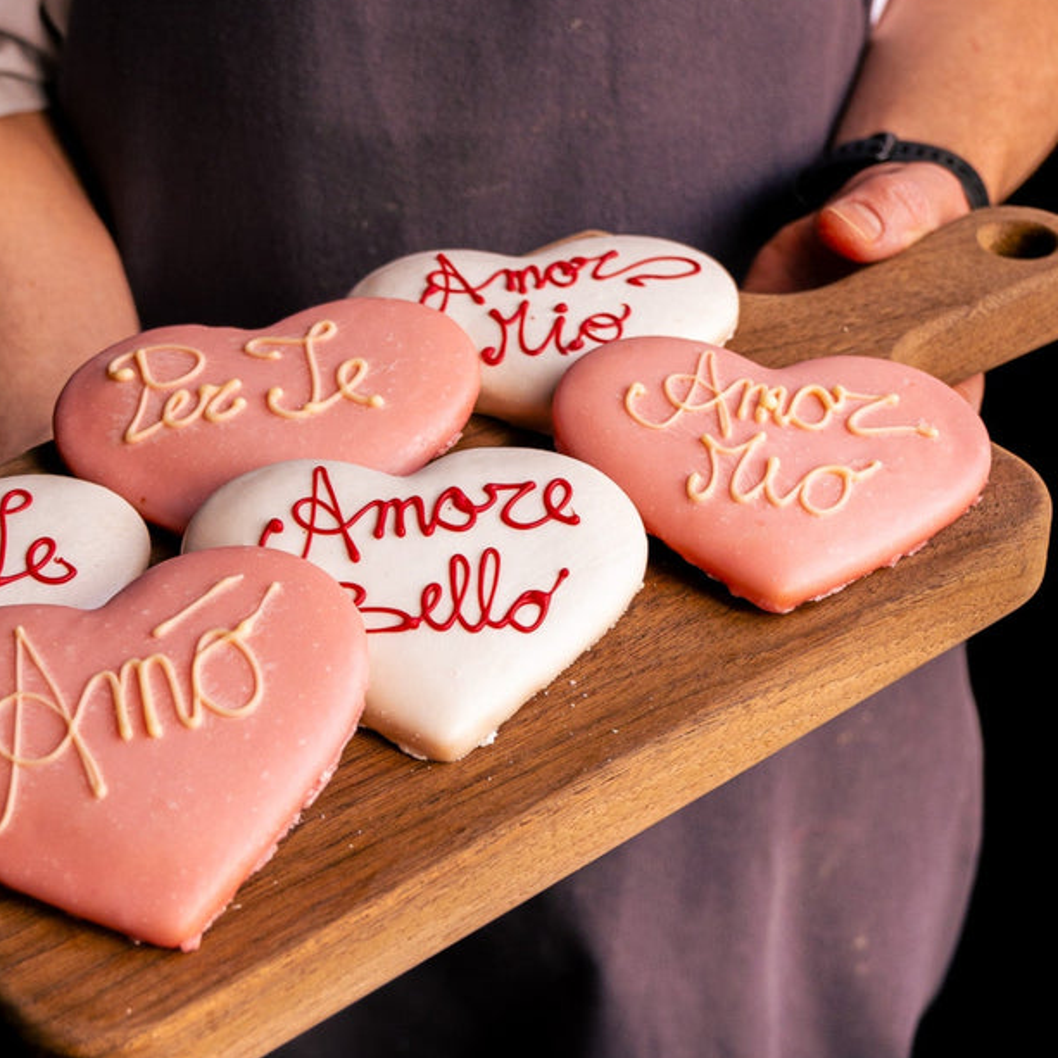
* **front-most of the white heart cookie at pixel <451, 573>, the surface at <195, 974>:** the surface at <195, 974>
* **viewer distance to the pink heart cookie at pixel <128, 736>:** 480 millimetres
* **the pink heart cookie at pixel <128, 736> distance from the white heart cookie at pixel <451, 573>:** 91 millimetres
* **measured depth of the black wristwatch:** 679 millimetres
* **distance from camera to the surface at <133, 806>:** 470 millimetres
* **the surface at <929, 627>-the surface at <667, 38> closer to camera:** the surface at <929, 627>
